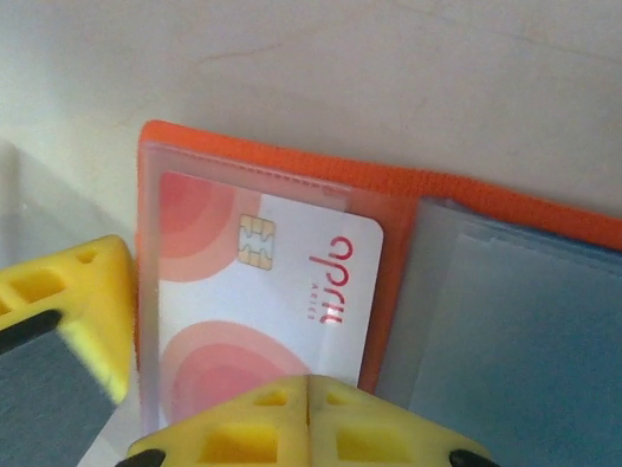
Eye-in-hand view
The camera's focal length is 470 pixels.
Work out whether the spot at pixel <329, 285> or the spot at pixel <316, 428> is the more distant one. Reply in plain English.
Answer:
The spot at pixel <329, 285>, it's more distant.
the spot at pixel <50, 62> further than 32 centimetres from cam
Write 1 for yes and 0 for no.
Answer:
0
Between the spot at pixel <192, 177> and the spot at pixel <511, 142>, which is nearer the lens? Reply in plain English.
Answer:
The spot at pixel <511, 142>, I think.
closest to cam between the spot at pixel <211, 105> and the spot at pixel <337, 299>? Reply in plain English.
Answer:
The spot at pixel <337, 299> is the nearer one.
What's the 3D distance the spot at pixel <337, 299> to the spot at pixel <211, 105>? Roughly is fine. Reply in plain English.
Answer:
They're about 6 centimetres apart.
The spot at pixel <50, 62> from the spot at pixel <316, 428>, distance? Roughly is fine. Reply in plain English.
Answer:
The distance is about 16 centimetres.
